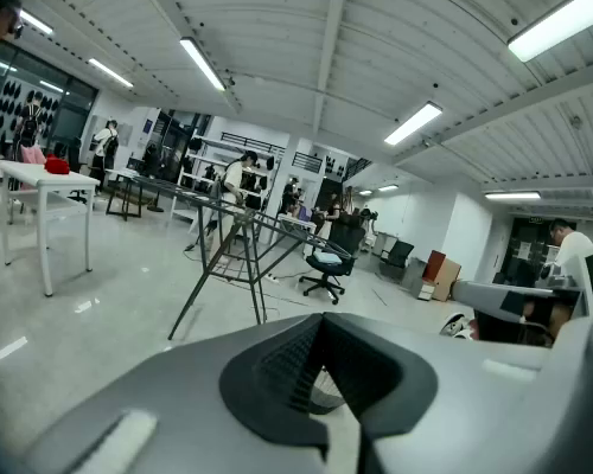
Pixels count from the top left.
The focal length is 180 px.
Depth check: which is nearer the camera, point x=442, y=277 or point x=437, y=97?
Answer: point x=437, y=97
Hey, which is nearer the camera, point x=172, y=239 or point x=284, y=303?
Answer: point x=284, y=303
Am I right that point x=448, y=235 is closer to the camera than point x=391, y=161, or not? True or false?
Answer: true
What's the camera depth reading for point x=253, y=88?
Answer: approx. 2.70 metres
